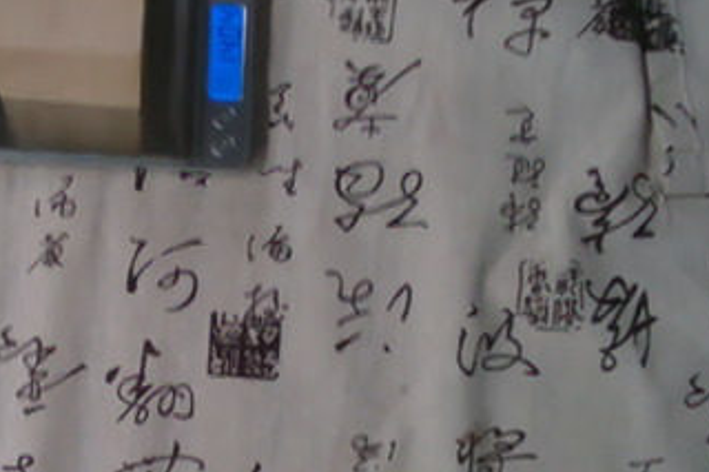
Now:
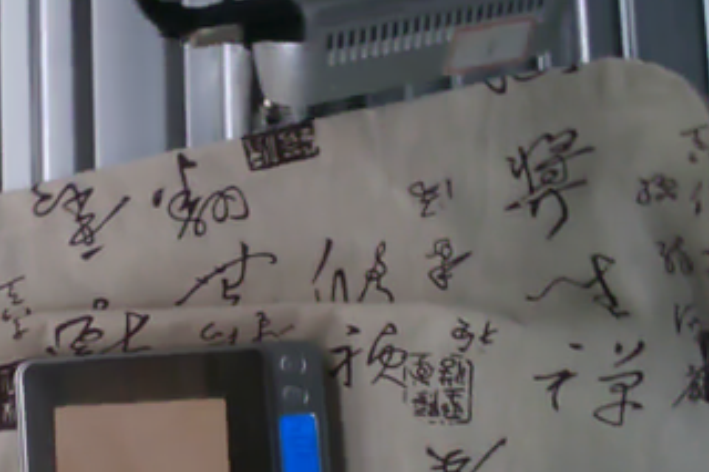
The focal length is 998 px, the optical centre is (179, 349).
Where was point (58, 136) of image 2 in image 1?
out of view
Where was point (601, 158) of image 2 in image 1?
out of view
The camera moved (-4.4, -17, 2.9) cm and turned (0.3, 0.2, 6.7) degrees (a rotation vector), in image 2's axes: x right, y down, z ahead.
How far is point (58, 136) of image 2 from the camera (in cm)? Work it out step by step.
In image 1: out of view, so can't triangulate
Estimated depth: about 41.7 cm
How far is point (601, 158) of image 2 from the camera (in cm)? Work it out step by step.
In image 1: out of view, so can't triangulate
Estimated depth: about 41.7 cm
